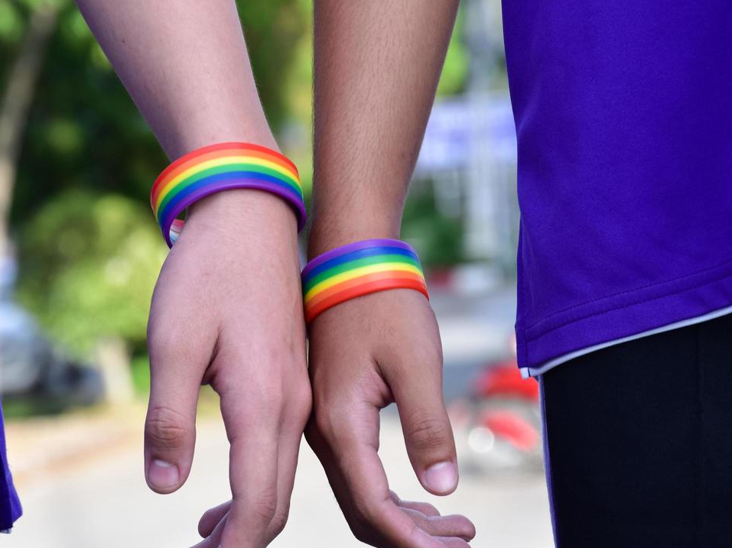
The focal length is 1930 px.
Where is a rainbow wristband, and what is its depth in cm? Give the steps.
Pixel: (222, 178)
Edges: (150, 192), (297, 169)
Size in pixels = sqrt((297 - 150)^2 + (192 - 169)^2) = 149 px
True size: about 6.5 cm
Distance = focal length * true size / size in pixels = 1930 * 6.5 / 149 = 84.2 cm
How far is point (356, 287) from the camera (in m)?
0.860
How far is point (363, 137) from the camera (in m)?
0.893
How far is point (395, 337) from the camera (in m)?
0.848
